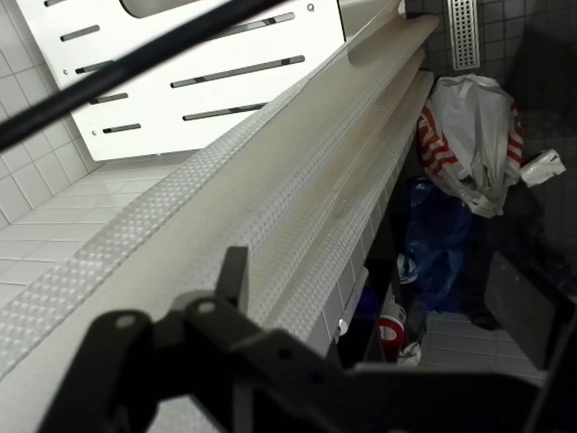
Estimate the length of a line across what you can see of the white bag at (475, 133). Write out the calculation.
Physical size ≈ 36.5 cm
Edges: (446, 192), (499, 87)
Size in pixels = √((499 - 446)² + (192 - 87)²) = 118 px
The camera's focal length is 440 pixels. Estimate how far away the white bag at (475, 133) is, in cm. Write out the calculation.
Distance = focal length · physical size / size in pixels = 440 · 36.5 / 118 = 136.1 cm
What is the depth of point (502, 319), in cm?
15.0
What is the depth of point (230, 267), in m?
0.137
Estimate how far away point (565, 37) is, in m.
1.332
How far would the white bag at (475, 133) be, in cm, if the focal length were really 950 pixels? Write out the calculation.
Distance = focal length · physical size / size in pixels = 950 · 36.5 / 118 = 293.9 cm
